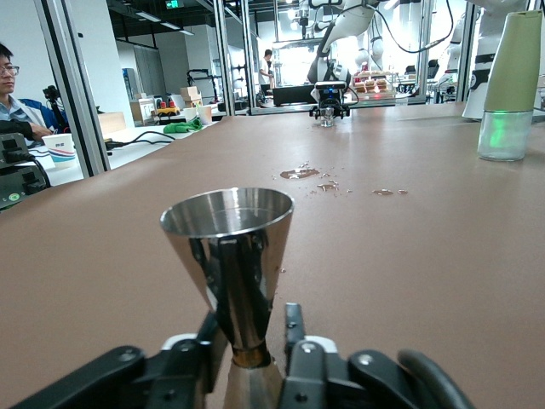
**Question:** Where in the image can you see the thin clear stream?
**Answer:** The camera can't see the thin clear stream from here.

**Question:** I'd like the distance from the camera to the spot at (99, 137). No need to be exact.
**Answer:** 64 cm

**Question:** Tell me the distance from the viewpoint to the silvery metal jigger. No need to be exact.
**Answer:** 10 cm

